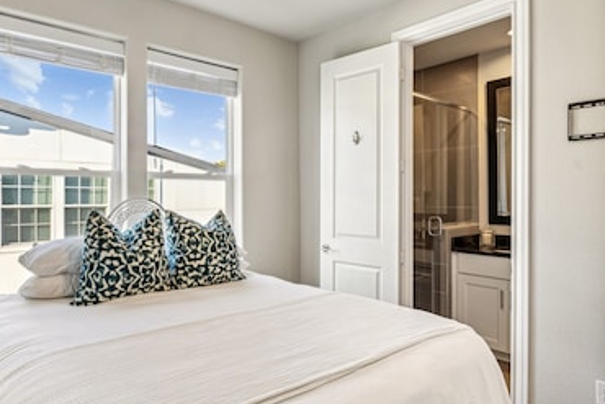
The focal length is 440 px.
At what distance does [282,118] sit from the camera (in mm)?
3687

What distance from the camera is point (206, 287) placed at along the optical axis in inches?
94.3

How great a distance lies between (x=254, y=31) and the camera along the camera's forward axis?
348 cm

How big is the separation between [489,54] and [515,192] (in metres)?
2.05

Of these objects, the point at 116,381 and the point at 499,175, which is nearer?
the point at 116,381

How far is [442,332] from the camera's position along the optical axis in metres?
1.62

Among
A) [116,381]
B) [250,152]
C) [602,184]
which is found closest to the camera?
[116,381]

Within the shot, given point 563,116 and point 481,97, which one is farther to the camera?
point 481,97

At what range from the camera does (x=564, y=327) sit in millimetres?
2299

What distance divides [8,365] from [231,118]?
95.6 inches

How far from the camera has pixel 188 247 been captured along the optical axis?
243 cm

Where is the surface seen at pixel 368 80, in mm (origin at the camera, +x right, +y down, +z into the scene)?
(458, -853, 3123)

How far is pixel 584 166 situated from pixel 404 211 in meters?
1.07

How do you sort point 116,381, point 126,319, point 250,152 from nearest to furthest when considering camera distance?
point 116,381 < point 126,319 < point 250,152

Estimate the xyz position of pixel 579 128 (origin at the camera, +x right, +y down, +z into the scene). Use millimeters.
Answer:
(1367, -367, 2242)

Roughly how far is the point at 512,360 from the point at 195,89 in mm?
2644

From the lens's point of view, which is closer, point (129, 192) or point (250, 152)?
point (129, 192)

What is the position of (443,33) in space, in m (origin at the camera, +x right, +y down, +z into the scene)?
(0.90, -1.08, 2.85)

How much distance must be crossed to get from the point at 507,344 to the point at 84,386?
3208 mm

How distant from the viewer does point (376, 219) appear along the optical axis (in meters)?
3.08

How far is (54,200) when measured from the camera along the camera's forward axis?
8.44 feet

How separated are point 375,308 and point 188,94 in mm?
2096

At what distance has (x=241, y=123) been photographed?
3.40m
